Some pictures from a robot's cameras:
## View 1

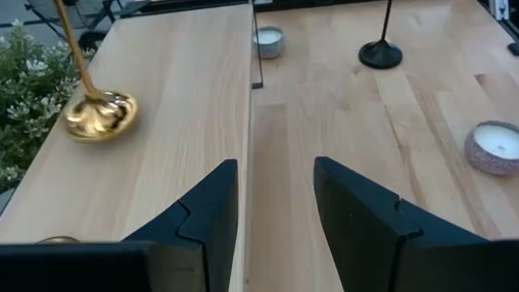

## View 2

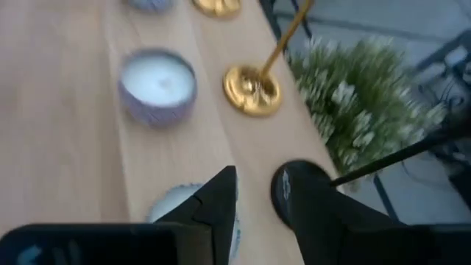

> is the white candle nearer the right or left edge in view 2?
left
